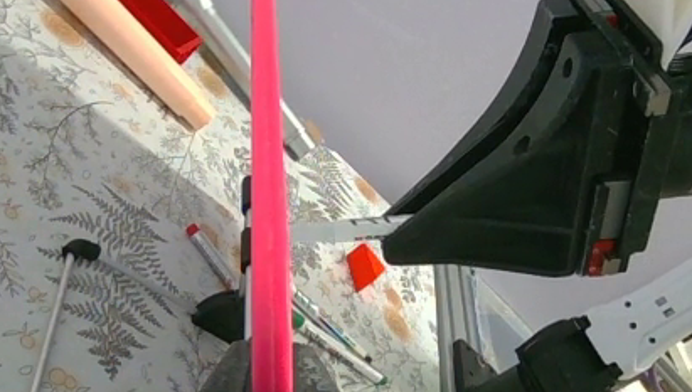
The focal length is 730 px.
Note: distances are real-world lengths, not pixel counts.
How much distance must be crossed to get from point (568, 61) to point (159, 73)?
42.4 centimetres

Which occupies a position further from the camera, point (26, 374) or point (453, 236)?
point (26, 374)

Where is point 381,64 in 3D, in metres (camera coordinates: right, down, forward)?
(0.039, -0.152, 0.877)

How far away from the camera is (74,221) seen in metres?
0.45

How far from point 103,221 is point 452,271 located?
1.792 ft

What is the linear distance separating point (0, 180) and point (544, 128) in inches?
12.41

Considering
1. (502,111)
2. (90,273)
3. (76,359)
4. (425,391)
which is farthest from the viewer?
(425,391)

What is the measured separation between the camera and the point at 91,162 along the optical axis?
19.81 inches

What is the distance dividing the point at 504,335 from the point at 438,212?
0.67 metres

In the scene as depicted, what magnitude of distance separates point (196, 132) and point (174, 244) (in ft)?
0.53

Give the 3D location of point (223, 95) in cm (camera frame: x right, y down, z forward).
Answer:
(-12.7, -10.2, 74.3)

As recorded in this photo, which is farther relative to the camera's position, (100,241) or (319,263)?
(319,263)

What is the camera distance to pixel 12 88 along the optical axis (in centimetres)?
48.6

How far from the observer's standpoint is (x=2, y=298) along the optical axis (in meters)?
0.36

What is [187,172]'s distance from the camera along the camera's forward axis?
59.5 centimetres

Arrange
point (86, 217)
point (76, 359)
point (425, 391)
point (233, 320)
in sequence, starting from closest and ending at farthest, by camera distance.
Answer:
point (76, 359)
point (86, 217)
point (233, 320)
point (425, 391)

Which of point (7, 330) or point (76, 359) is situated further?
point (76, 359)

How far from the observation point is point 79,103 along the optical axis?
0.54 metres

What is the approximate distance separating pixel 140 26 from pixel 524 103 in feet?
1.35

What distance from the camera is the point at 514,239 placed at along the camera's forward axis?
30.9 centimetres

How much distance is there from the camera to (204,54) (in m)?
0.77

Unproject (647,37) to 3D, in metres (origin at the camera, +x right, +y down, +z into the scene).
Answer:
(0.103, -0.054, 0.265)

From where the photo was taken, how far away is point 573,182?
0.29m
